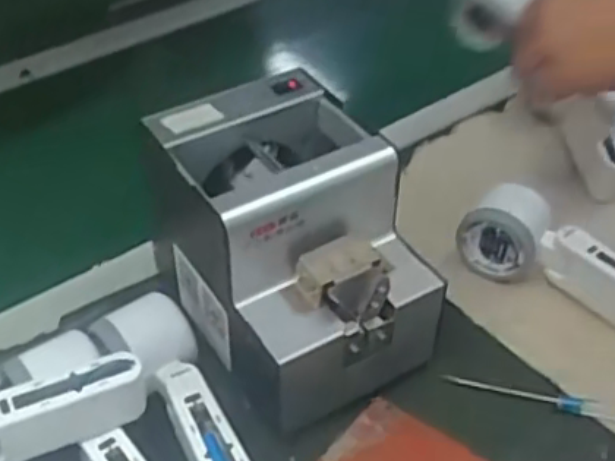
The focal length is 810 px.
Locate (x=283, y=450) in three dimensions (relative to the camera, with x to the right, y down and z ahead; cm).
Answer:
(-1.5, 13.7, 50.8)

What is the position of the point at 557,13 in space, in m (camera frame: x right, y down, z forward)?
(0.176, -0.153, 0.578)

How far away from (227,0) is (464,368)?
0.65m

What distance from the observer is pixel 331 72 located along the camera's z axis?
138.5 cm

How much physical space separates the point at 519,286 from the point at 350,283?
0.18m

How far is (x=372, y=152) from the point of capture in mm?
506

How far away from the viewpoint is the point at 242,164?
550mm

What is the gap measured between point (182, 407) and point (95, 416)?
0.180 ft

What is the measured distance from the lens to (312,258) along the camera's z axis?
1.598ft

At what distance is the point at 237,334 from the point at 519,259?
0.733 feet

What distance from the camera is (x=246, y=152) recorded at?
546mm

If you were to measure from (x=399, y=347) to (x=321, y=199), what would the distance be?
113 millimetres

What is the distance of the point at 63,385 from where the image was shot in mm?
446

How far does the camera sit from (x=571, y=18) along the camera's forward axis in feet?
1.91

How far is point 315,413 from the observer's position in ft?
1.69

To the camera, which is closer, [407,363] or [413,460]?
[413,460]

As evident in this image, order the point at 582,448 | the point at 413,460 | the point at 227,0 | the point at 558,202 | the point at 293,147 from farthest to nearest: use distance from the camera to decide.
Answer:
the point at 227,0, the point at 558,202, the point at 293,147, the point at 582,448, the point at 413,460

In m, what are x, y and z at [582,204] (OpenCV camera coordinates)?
(0.229, -0.022, 0.685)

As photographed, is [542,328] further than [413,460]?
Yes

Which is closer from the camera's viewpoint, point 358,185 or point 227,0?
point 358,185

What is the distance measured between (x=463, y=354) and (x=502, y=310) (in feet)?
0.18

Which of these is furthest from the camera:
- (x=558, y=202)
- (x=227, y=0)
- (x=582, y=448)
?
(x=227, y=0)

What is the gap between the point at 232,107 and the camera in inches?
21.76
